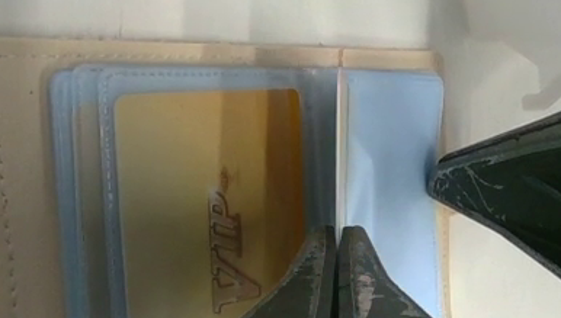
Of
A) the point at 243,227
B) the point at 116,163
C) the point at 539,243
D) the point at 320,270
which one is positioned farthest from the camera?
the point at 539,243

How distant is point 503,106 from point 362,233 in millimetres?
155

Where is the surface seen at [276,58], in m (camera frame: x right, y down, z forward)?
(-0.001, -0.026, 0.167)

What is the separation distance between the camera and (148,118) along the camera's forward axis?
13.7cm

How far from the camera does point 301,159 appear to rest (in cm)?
16.9

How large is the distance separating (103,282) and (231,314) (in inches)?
1.38

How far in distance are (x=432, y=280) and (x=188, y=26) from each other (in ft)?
0.407

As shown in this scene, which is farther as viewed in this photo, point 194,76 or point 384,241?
point 384,241

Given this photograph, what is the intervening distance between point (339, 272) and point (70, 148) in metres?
0.057

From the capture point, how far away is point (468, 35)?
240mm

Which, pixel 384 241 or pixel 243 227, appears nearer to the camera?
pixel 243 227

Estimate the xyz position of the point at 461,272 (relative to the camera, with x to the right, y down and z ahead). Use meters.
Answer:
(0.073, 0.046, 0.247)

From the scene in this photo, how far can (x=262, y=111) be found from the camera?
0.522 ft

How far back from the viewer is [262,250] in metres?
0.160

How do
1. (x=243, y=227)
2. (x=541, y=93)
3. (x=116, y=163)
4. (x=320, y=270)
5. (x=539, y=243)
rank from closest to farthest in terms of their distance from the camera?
(x=320, y=270), (x=116, y=163), (x=243, y=227), (x=539, y=243), (x=541, y=93)

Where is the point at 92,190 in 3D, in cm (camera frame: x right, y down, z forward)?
(-3.7, 0.6, 12.9)

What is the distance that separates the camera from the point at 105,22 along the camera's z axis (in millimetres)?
133

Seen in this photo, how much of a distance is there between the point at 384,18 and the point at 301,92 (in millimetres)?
50

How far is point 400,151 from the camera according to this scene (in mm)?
200

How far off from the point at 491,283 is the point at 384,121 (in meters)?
0.117

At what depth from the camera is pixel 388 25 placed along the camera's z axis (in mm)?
202

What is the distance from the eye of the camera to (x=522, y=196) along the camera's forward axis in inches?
7.46

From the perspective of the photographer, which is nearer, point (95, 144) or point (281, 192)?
point (95, 144)
